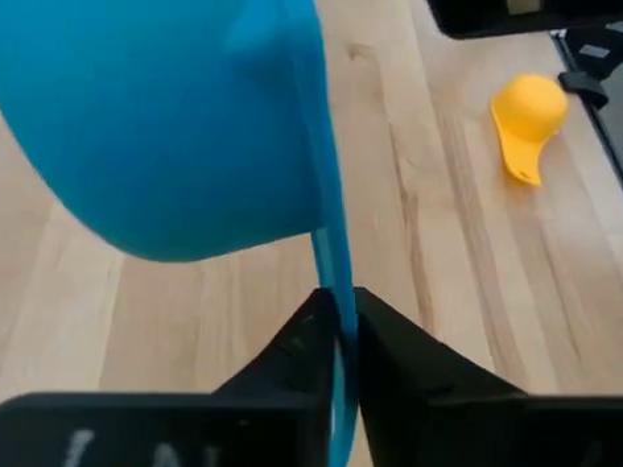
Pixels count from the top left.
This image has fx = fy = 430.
- How far off is the bowl at (149, 129) from whoever took this picture (meters)? Digits only.
= 0.073
- i need the depth for the point at (485, 317)
I need it in meters. Digits only.
= 0.292
- How far back is the point at (8, 151) relative to the point at (382, 450), as seen by the camera (meters)? Digits only.
= 0.184
- What is the distance between the camera and the point at (132, 260) (meters)? Digits only.
= 0.246
- Please verify whether the lens is less than 0.04 meters from the point at (355, 339).
= No
- So how far away from us is the point at (420, 176) in this picture (meters)? Digits only.
= 0.343
- Looking at this photo, what's the depth of the point at (436, 168) (meters)? Digits only.
= 0.352
